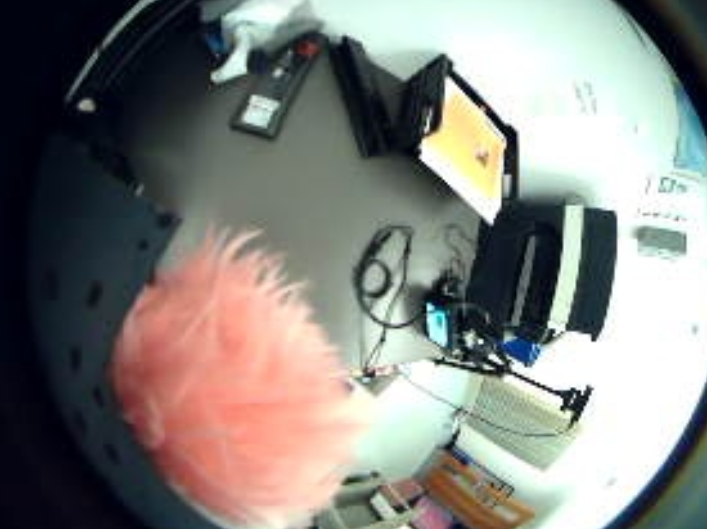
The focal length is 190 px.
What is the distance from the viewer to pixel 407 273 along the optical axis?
415mm

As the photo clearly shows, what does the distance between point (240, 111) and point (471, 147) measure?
1.423ft

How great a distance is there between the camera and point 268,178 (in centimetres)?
27.7

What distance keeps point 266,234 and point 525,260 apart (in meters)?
0.876

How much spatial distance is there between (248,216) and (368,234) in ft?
0.694

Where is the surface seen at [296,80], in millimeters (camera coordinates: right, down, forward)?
(-106, -303, 234)

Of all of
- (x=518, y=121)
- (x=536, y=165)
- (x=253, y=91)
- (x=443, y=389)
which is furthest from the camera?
(x=443, y=389)

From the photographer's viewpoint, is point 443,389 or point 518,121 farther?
point 443,389

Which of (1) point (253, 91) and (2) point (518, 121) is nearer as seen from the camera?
(1) point (253, 91)

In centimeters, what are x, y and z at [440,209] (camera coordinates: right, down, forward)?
(20.7, -13.1, 42.1)

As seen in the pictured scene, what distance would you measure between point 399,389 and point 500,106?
1.996 m

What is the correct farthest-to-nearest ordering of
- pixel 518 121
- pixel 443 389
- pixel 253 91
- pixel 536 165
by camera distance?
pixel 443 389 > pixel 536 165 > pixel 518 121 > pixel 253 91

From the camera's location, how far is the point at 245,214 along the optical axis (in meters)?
0.275

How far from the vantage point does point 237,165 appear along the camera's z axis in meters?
0.254

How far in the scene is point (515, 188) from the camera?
35.9 cm

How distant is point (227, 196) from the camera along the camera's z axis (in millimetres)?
258

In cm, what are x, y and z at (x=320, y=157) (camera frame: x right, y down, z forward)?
(-6.0, -17.9, 30.0)

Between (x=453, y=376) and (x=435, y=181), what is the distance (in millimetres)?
2233

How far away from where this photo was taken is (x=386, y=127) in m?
0.312

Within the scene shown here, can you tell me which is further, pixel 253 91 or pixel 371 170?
pixel 371 170

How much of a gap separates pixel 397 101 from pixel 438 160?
18.3 centimetres

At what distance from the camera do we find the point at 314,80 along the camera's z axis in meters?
0.260

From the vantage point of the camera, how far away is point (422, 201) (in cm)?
39.7
